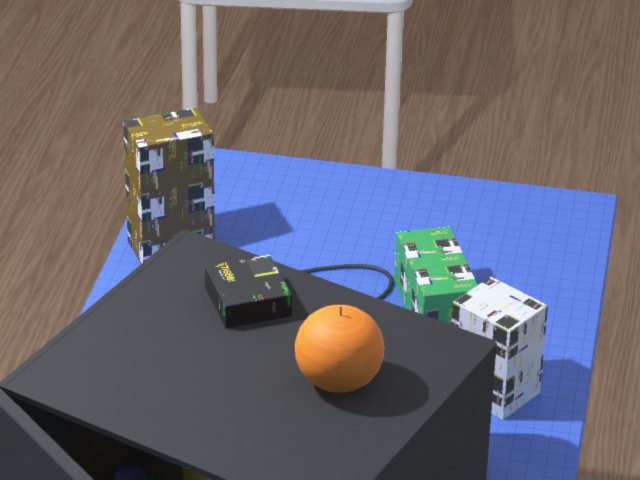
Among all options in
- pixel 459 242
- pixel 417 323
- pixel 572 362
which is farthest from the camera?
pixel 459 242

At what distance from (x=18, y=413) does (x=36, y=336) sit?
72.92 inches

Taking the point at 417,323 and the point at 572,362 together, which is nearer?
the point at 417,323

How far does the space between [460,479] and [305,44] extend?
2.694 metres

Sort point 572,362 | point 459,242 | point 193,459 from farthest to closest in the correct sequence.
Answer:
point 459,242
point 572,362
point 193,459

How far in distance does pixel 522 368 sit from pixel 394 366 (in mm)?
315

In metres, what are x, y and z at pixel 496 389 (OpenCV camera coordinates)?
(0.192, 0.163, 2.389)

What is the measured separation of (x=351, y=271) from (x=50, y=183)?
1.763m

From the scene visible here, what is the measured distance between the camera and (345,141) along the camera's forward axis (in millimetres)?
4448

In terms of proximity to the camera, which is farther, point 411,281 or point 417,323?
point 411,281

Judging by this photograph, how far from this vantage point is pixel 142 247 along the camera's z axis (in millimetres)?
2614

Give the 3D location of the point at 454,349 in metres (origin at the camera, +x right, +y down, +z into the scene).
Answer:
(0.131, 0.107, 2.137)

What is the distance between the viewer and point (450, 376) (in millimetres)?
2101

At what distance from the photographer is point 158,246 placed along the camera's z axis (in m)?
2.621

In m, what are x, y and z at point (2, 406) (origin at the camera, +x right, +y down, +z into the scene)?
(-0.296, 0.155, 2.051)

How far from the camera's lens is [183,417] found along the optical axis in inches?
80.41

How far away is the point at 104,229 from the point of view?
13.673ft

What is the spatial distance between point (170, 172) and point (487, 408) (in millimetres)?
574

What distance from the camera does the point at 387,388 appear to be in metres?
2.084

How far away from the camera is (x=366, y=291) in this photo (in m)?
2.601

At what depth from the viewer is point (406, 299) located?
256.5 centimetres

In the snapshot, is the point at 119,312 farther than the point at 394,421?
Yes

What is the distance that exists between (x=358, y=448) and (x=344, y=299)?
0.234 metres
